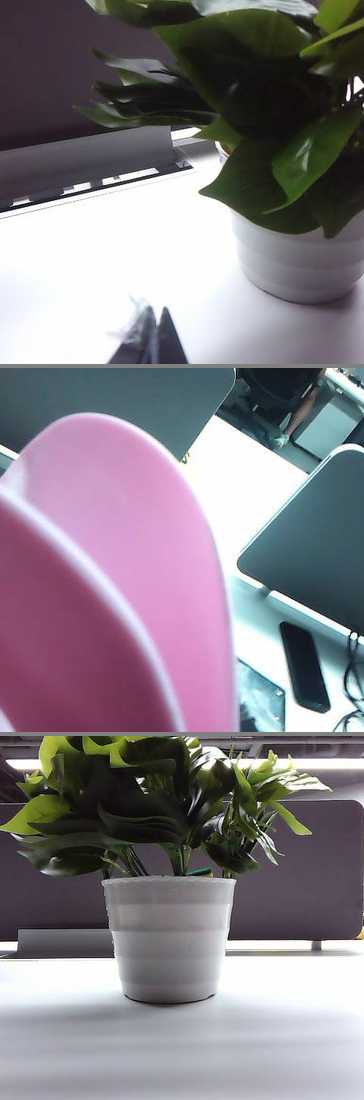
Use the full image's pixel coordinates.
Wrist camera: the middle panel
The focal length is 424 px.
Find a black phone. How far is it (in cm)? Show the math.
Pixel: (305, 666)
Edges: (292, 624), (314, 711)
Span in the image = sqrt((314 - 292)**2 + (711 - 624)**2) = 90 px
Real span ~ 16.6 cm
Depth = focal length * real span / span in the image = 424 * 16.6 / 90 = 78.2 cm
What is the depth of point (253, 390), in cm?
335.0
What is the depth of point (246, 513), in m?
1.069
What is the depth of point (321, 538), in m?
0.778
